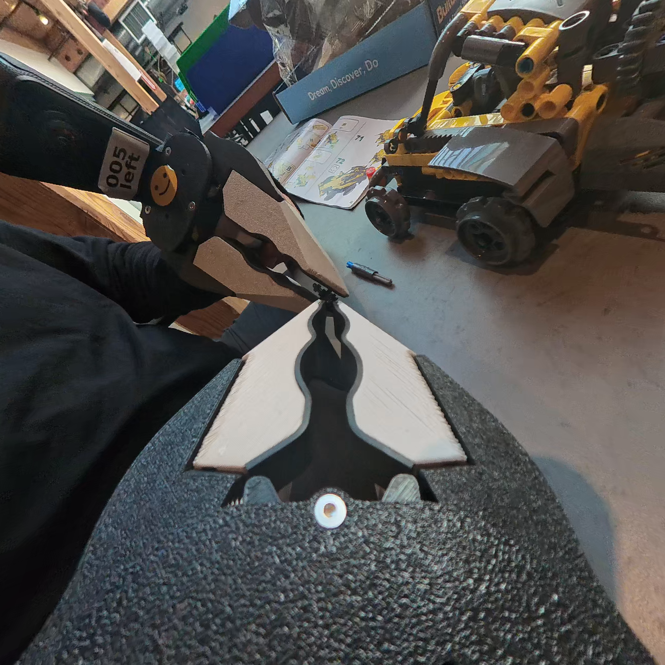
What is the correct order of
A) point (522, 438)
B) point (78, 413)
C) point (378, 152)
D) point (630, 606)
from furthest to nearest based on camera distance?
point (378, 152) → point (78, 413) → point (522, 438) → point (630, 606)

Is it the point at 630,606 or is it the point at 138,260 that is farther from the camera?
the point at 138,260

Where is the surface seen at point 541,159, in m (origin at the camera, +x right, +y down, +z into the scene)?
(0.077, -0.064, 0.103)

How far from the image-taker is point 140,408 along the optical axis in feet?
0.760

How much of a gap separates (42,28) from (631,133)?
8055 mm

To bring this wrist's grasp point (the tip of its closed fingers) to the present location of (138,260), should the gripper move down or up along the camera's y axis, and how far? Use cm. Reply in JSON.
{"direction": "up", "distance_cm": 7.5}

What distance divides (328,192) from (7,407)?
12.91 inches

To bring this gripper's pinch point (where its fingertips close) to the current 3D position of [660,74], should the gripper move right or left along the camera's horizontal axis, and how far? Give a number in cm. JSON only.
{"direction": "right", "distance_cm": 11.2}

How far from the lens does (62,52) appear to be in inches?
184.00

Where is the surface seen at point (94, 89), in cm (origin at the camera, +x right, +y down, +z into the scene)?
(-416.3, -423.6, 487.1)

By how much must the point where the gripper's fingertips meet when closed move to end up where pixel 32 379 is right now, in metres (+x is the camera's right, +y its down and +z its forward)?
(-0.230, 0.050, 0.061)

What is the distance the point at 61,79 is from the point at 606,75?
23.681 feet

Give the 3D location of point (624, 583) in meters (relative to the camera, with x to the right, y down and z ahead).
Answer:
(0.083, 0.071, 0.079)

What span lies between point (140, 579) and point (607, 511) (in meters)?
0.126

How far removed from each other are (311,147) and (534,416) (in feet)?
1.420

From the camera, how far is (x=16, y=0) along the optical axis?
3921 millimetres

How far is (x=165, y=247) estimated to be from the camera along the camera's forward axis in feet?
0.616

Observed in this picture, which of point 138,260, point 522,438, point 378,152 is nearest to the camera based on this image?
point 522,438

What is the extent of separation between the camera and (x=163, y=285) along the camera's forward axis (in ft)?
1.156

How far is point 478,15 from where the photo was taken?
11.4 cm

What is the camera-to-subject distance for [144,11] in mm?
4511

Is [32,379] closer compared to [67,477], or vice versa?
[67,477]

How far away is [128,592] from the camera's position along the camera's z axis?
0.042m

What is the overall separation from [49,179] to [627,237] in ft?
0.903

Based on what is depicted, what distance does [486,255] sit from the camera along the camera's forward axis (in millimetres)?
149

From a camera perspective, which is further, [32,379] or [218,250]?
[32,379]

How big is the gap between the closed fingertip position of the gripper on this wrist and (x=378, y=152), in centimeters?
23.6
